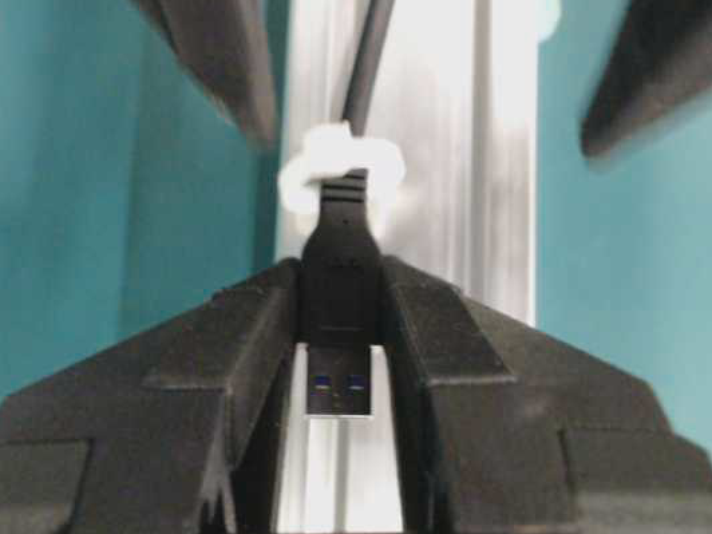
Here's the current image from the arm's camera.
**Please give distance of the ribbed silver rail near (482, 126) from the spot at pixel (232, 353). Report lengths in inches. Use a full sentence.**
The ribbed silver rail near (482, 126) and the spot at pixel (232, 353) sit about 5.0 inches from each other.

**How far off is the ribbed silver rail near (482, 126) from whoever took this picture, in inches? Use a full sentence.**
Measured from the camera, the ribbed silver rail near (482, 126) is 8.2 inches away.

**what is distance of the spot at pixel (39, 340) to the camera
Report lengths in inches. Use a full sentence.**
The estimated depth of the spot at pixel (39, 340) from the camera is 8.7 inches.

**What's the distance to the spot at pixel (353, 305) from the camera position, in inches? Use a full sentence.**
Relative to the camera, the spot at pixel (353, 305) sits at a depth of 6.2 inches.

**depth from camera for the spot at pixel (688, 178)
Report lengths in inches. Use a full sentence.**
The spot at pixel (688, 178) lies at roughly 8.6 inches from the camera.

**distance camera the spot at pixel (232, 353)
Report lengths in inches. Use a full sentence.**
Looking through the camera, the spot at pixel (232, 353) is about 3.9 inches away.

